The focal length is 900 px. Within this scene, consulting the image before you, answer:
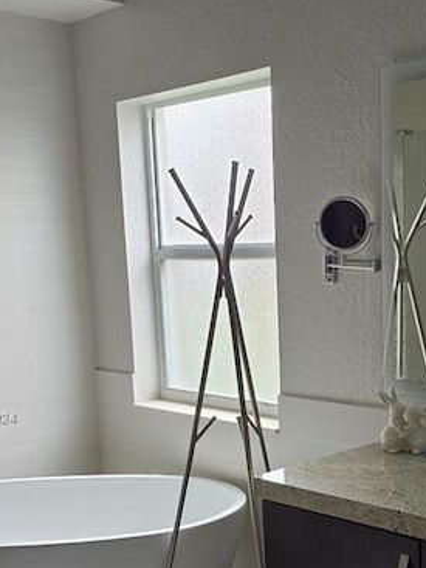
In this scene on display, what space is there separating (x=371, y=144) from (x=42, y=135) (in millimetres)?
1754

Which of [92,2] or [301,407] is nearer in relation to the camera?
[301,407]

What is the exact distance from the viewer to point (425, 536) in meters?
2.00

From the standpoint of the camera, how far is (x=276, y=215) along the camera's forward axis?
3229 millimetres

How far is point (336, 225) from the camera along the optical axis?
297cm

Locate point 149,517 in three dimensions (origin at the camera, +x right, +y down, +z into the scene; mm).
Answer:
(-262, 954, 3633)

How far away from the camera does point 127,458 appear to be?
4.12 m

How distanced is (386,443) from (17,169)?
2151 millimetres

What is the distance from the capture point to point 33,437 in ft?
13.3

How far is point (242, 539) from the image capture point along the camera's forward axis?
3443 mm

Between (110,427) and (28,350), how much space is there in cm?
51

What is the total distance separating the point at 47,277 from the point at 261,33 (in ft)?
4.92

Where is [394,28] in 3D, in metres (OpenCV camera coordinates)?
(0.54, -0.75, 2.77)

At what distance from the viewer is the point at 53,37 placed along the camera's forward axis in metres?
4.16

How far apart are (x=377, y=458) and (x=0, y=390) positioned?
6.43 ft

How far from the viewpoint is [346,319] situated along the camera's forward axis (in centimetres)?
299

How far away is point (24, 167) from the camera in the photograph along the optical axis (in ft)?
13.3

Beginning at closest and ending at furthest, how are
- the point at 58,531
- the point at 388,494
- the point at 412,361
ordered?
the point at 388,494 < the point at 412,361 < the point at 58,531

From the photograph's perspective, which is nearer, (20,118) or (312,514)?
(312,514)

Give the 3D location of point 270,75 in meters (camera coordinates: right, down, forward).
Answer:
(0.21, -0.72, 3.28)

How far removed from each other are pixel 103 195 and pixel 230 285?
1.34 m

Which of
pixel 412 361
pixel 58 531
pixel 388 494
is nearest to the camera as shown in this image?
pixel 388 494

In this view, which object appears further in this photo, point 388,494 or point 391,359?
point 391,359
